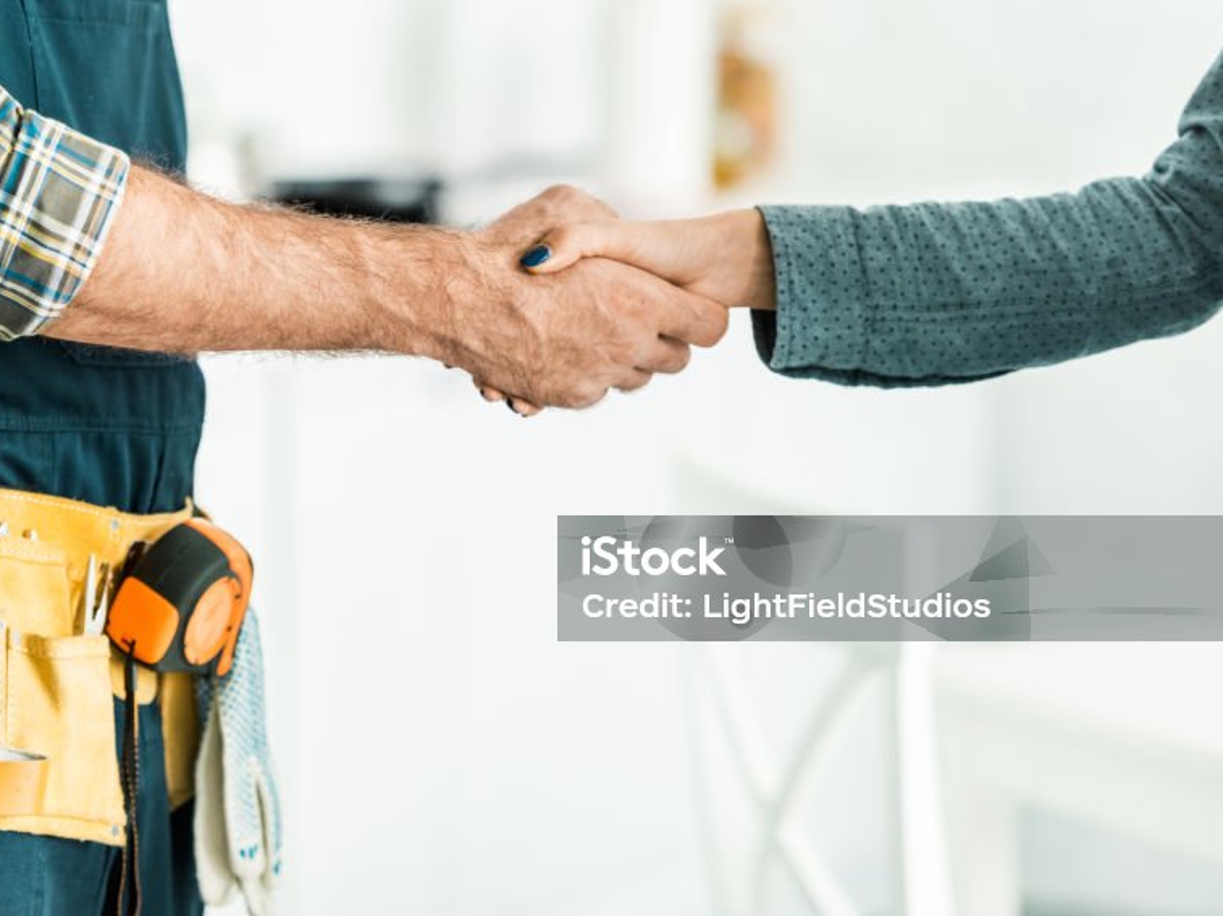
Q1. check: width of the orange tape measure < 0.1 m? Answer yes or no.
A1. Yes

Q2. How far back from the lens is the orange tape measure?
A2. Approx. 1.43 m

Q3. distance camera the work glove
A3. Approx. 1.50 m

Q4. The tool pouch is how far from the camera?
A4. Approx. 1.38 m

